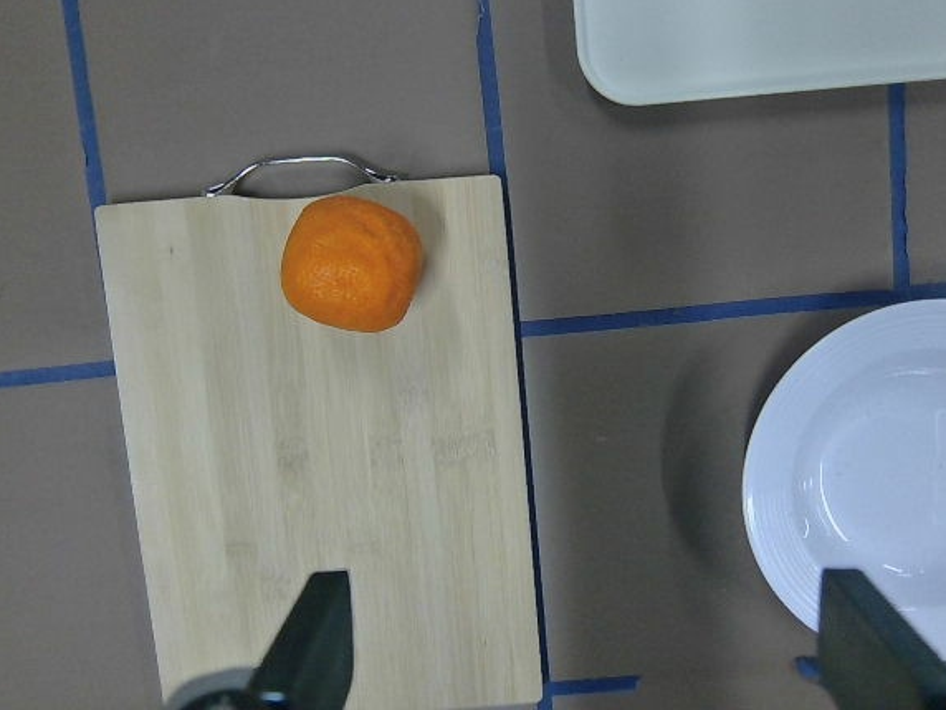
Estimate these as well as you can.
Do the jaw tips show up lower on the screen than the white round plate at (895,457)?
Yes.
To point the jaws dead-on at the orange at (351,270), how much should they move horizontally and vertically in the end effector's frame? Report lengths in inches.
Left: 3.8 in / up: 2.2 in.
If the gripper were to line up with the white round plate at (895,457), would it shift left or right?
Right.
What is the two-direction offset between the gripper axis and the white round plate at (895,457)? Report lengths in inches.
Right: 8.7 in / down: 2.5 in.
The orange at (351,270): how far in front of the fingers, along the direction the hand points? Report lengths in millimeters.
233 mm.
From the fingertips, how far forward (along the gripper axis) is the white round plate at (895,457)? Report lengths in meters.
0.311 m.
